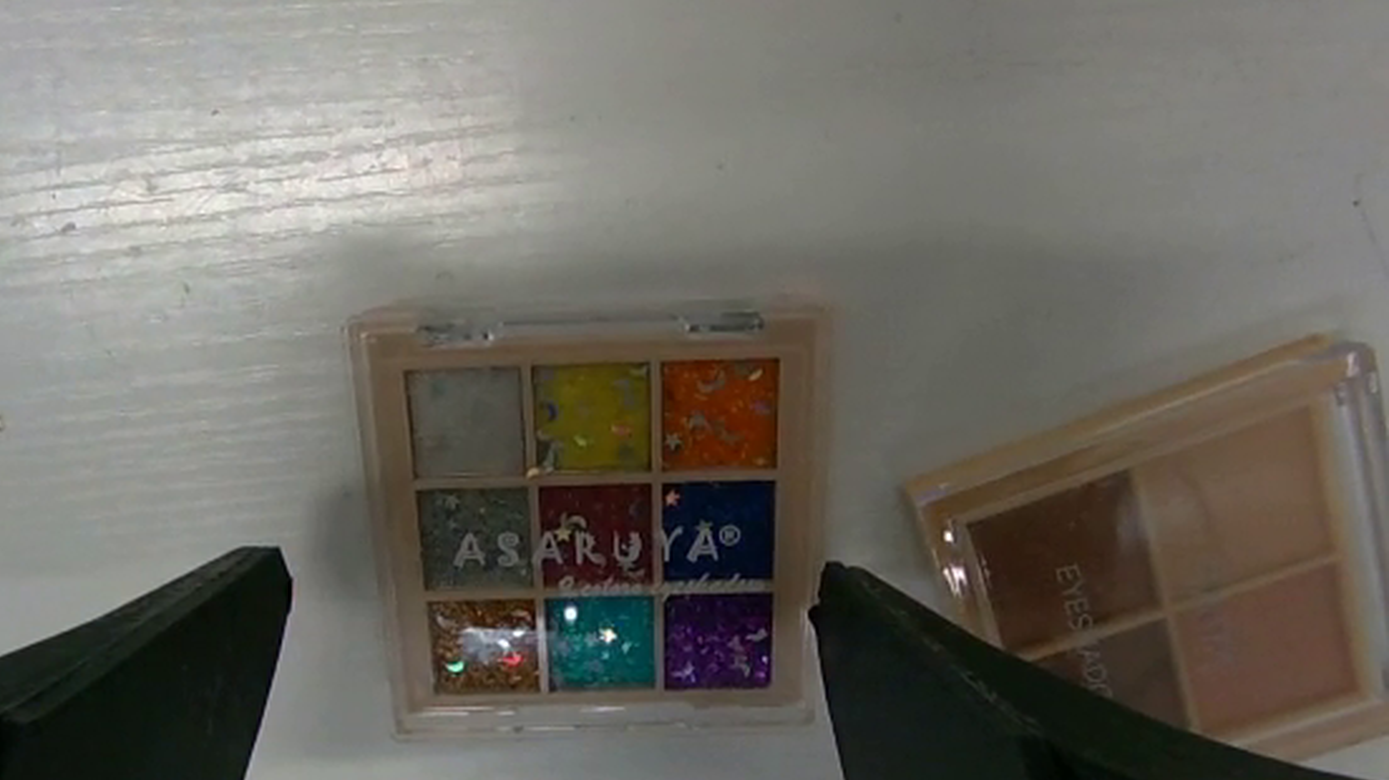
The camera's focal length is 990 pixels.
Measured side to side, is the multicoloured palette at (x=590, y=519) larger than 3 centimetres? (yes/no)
Yes

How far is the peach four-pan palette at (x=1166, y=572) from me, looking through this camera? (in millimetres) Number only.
158

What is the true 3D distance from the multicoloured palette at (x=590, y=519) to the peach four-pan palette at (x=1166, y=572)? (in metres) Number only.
0.094

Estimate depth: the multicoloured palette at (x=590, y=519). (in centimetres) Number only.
15.6

